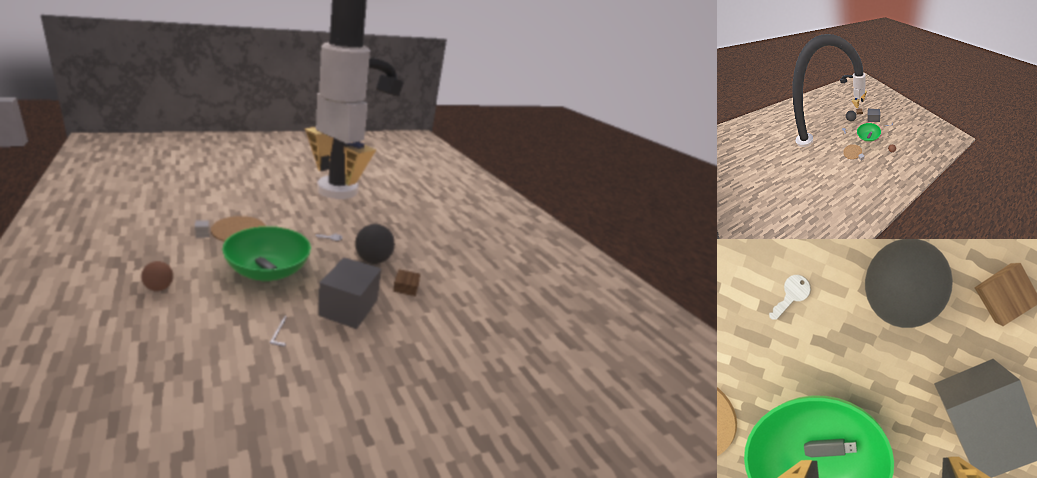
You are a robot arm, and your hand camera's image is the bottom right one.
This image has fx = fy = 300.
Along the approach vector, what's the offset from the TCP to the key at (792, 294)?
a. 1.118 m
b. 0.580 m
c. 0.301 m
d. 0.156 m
d
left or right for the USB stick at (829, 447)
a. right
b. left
b
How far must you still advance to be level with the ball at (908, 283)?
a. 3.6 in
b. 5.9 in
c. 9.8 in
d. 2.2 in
a
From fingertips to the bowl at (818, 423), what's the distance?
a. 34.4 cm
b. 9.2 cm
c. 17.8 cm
c
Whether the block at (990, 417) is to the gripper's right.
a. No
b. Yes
b
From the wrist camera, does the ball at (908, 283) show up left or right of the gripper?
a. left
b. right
b
